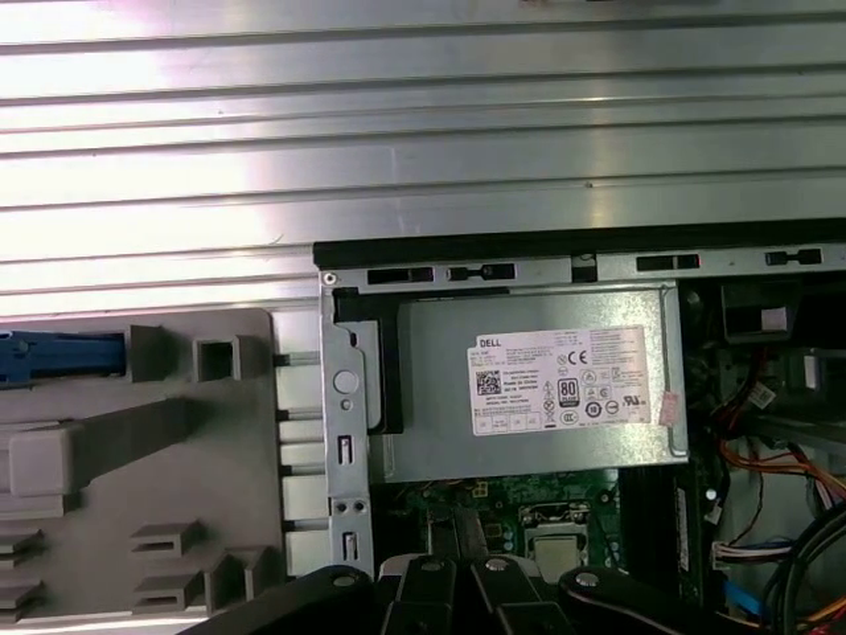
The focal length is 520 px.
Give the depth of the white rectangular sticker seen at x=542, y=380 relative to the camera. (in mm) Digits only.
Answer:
223
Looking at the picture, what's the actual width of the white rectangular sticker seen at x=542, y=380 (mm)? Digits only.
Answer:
42
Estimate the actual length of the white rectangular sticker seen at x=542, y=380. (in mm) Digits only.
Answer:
77
